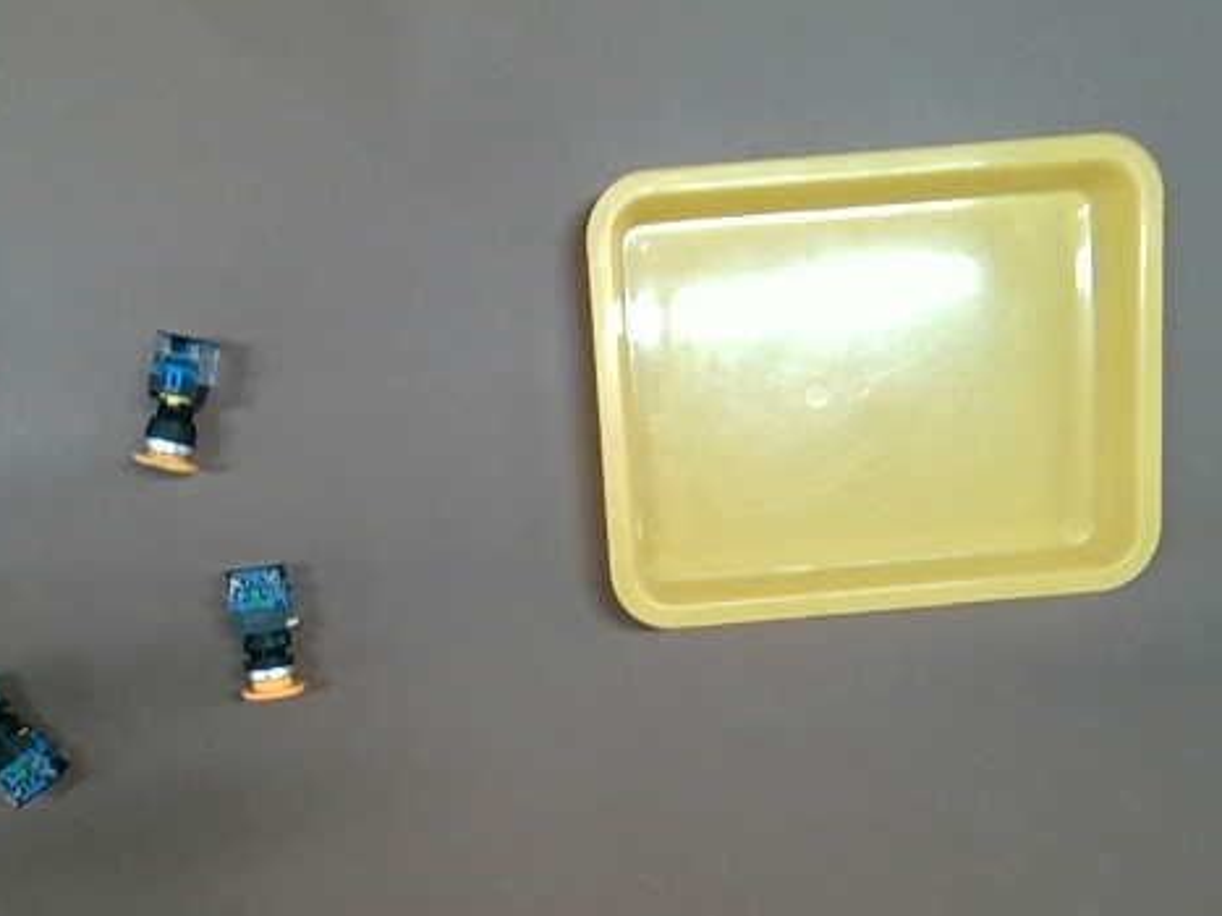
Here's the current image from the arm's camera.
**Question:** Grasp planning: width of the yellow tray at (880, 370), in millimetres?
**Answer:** roughly 333 mm

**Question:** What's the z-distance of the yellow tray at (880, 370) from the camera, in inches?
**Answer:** Its depth is about 24.0 in.

